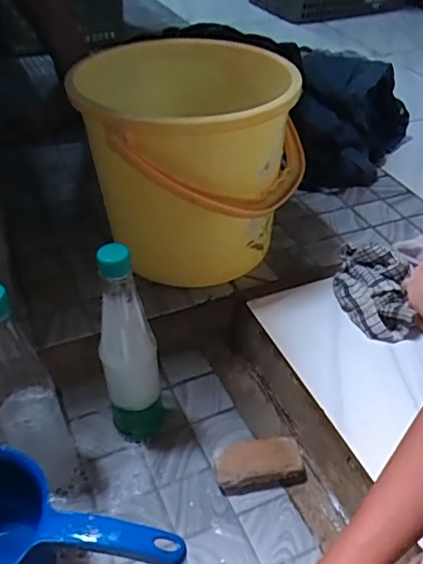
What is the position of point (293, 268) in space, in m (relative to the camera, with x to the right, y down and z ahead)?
(0.118, -0.019, 0.801)

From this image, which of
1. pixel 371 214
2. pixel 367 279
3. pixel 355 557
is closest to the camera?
pixel 355 557

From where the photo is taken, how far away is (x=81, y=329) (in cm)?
71.8

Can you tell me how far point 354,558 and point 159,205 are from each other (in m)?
0.460

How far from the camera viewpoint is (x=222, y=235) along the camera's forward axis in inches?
28.86

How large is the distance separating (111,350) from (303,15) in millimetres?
1412

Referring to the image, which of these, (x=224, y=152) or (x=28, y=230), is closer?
(x=224, y=152)

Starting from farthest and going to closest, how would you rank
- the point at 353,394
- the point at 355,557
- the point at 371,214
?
1. the point at 371,214
2. the point at 353,394
3. the point at 355,557

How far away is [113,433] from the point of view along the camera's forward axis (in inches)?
26.36

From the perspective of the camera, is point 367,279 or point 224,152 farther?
point 367,279

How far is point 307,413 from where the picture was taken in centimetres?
63.4

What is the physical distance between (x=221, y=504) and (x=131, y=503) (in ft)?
0.322

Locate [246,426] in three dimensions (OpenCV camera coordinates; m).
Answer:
(0.043, 0.178, 0.673)

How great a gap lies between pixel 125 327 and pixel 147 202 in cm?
18.9

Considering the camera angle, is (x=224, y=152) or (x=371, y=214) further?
(x=371, y=214)

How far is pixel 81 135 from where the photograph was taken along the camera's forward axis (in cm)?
118.6

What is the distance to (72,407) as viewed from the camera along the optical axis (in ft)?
2.298

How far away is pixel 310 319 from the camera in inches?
28.21

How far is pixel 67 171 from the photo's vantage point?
112.7 centimetres

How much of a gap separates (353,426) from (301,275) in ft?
0.832

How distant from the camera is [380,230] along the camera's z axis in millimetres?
866

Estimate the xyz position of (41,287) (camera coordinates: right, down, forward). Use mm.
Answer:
(-232, 8, 779)

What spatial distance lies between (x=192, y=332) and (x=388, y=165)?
513mm
